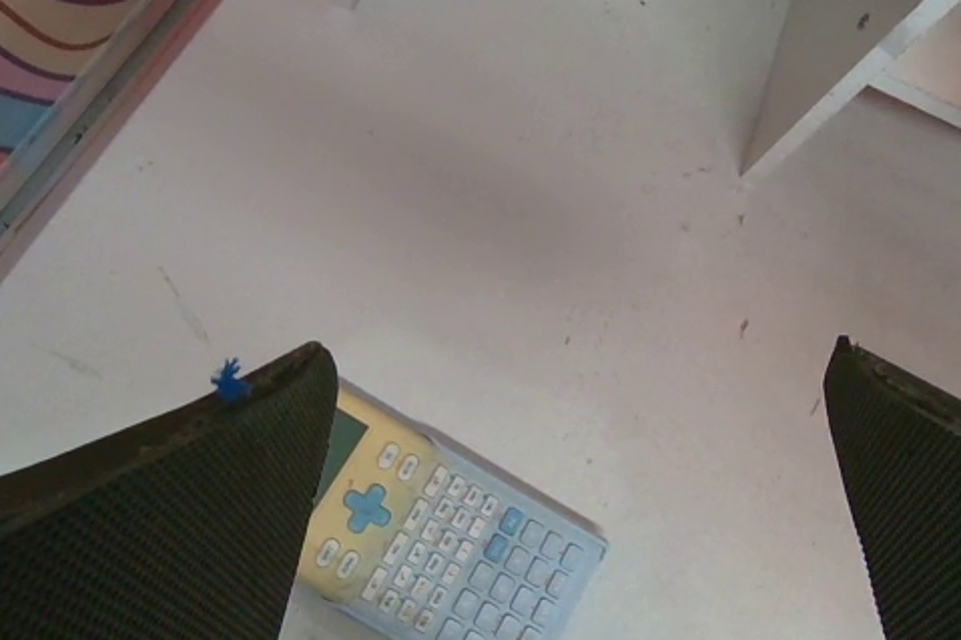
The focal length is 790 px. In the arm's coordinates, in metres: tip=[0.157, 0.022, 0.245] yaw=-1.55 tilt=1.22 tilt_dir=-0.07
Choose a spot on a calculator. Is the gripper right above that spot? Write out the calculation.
Calculator: pixel (442, 552)
Going straight down, the gripper lands at: (464, 461)
Offset right in the image: about -0.008 m
Offset up in the image: about -0.039 m
Image right, in the arm's axes = (cos(yaw), sin(yaw)) = (cos(-1.55), sin(-1.55)) = (0.021, -1.000)
Image up, in the arm's axes = (-sin(yaw), cos(yaw)) = (1.000, 0.021)
Move = offset right * image right + offset up * image up = -0.008 * (0.021, -1.000) + (-0.039) * (1.000, 0.021) = (-0.039, 0.007) m
Target = tip + move = (0.157, 0.022) + (-0.039, 0.007) = (0.118, 0.029) m
Distance to move = sqrt((-0.039)^2 + 0.007^2) = 0.040 m
Lined up (within 0.02 m)? 0.040 >= 0.02, so no
